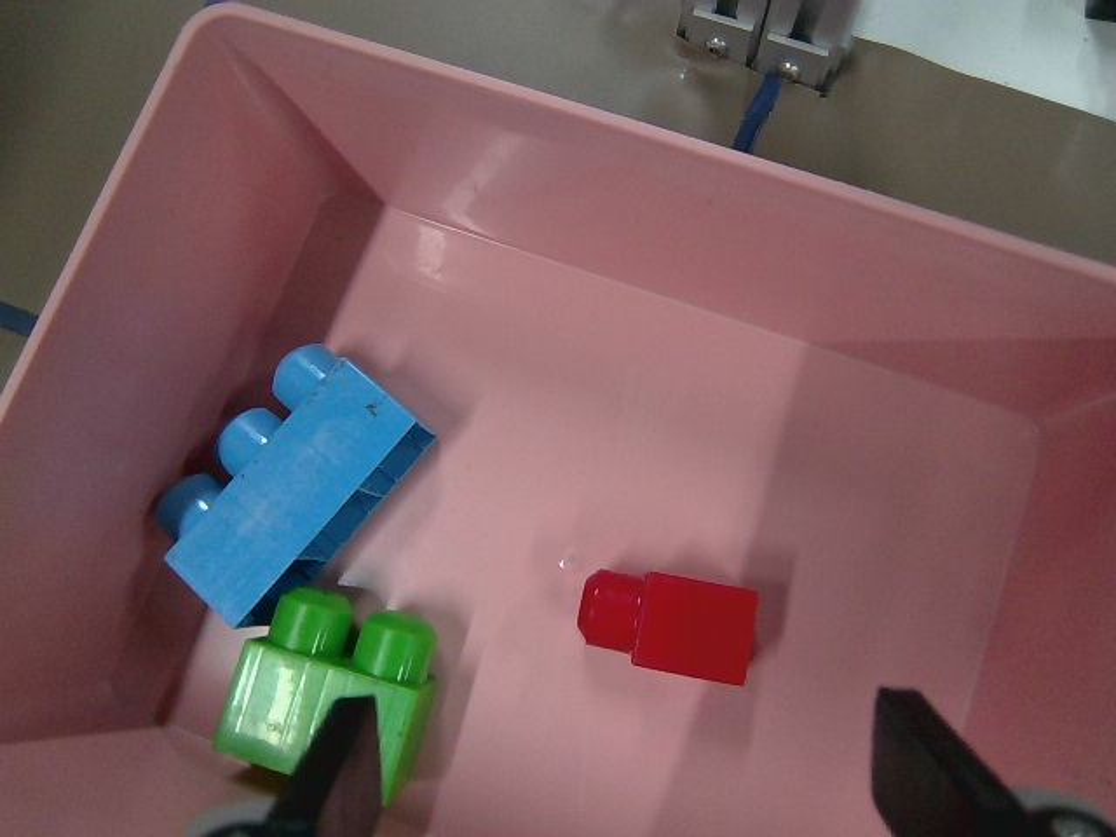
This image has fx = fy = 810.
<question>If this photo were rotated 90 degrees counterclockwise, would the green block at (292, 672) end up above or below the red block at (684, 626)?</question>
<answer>Below.</answer>
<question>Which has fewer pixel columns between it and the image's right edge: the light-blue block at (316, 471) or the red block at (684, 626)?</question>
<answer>The red block.</answer>
